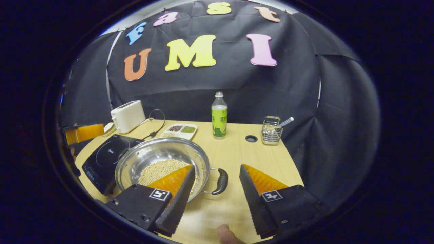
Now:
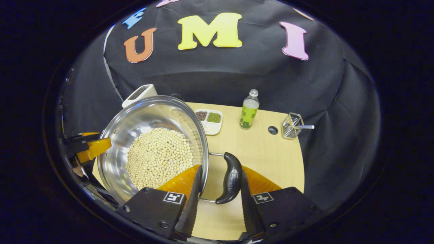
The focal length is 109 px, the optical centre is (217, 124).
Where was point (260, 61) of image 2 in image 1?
[233, 76]
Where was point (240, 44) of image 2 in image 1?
[214, 63]
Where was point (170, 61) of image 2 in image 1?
[158, 81]
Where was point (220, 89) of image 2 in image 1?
[200, 107]
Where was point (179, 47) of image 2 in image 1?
[166, 68]
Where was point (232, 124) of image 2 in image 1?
[206, 136]
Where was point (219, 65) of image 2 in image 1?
[197, 84]
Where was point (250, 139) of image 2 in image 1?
[225, 147]
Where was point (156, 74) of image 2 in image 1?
[146, 93]
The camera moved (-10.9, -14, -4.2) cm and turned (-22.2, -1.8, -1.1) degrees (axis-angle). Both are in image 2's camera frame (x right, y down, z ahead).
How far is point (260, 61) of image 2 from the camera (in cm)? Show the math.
Same point in image 1: (233, 76)
Lens distortion: too large to triangulate
Depth ≈ 46.0 cm
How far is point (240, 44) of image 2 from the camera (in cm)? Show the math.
Same point in image 1: (214, 63)
Lens distortion: too large to triangulate
Depth ≈ 40.6 cm
